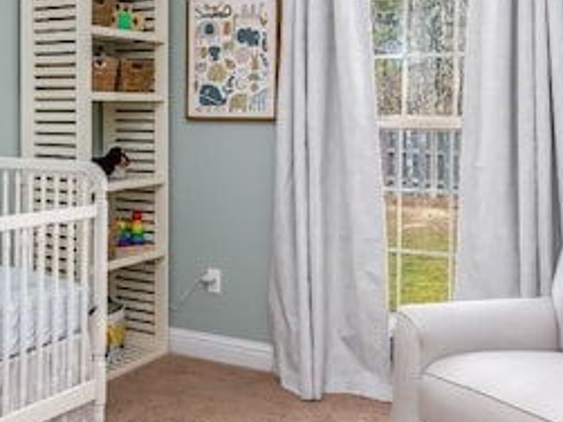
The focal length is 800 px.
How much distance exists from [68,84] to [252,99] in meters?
0.81

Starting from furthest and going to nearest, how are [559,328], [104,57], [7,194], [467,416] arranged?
[104,57] > [7,194] > [559,328] > [467,416]

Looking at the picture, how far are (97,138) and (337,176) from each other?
121 cm

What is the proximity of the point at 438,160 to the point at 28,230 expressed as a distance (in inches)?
68.0

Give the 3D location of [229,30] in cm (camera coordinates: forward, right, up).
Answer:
(352, -23, 81)

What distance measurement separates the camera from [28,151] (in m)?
3.34

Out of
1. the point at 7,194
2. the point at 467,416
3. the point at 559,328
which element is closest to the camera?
the point at 467,416

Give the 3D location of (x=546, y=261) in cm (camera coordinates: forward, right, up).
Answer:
(290, 91, -16)

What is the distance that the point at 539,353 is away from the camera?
241 cm

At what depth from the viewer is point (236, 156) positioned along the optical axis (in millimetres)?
3585

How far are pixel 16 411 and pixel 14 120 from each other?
4.46 feet

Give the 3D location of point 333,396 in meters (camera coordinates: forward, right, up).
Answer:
(3.33, 0.20, -0.73)

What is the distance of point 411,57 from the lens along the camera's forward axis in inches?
132

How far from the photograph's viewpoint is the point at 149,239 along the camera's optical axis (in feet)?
12.3

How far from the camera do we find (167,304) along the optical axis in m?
3.80

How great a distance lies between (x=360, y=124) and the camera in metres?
3.22

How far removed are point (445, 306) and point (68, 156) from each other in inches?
66.0

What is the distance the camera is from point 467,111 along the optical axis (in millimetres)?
3040

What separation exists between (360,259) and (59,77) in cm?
145

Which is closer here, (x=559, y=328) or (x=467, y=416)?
(x=467, y=416)

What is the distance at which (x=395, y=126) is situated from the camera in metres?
3.39

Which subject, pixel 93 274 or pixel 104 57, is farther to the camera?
pixel 104 57

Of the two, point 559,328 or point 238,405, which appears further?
point 238,405
